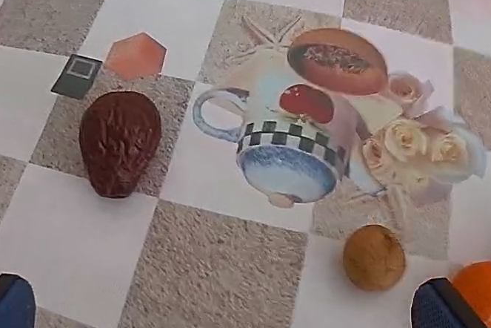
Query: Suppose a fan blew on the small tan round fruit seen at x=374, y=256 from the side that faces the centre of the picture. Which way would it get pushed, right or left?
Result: right
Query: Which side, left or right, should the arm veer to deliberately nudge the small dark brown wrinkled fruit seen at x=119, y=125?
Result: left
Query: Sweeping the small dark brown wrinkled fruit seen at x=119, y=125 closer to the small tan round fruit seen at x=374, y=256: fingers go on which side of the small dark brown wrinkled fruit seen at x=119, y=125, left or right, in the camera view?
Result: left
